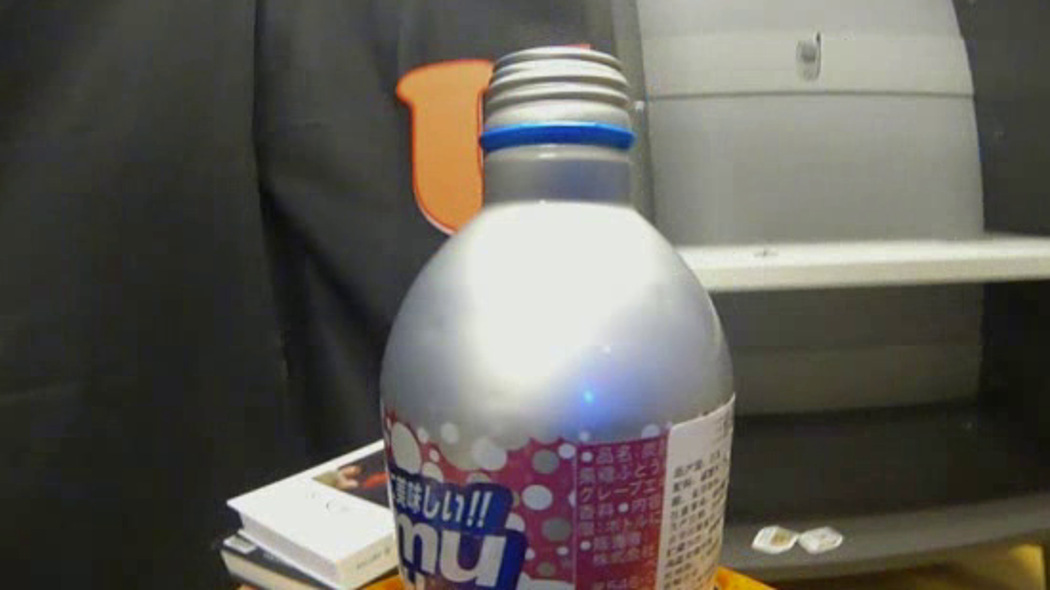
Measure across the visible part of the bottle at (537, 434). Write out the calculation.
Physical size ≈ 5.3 cm
Edge pixels: (386, 434), (730, 434)
Size in pixels = 730 − 386 = 344 px
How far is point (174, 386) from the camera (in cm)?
69.0
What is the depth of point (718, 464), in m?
0.092
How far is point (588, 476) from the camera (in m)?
0.078
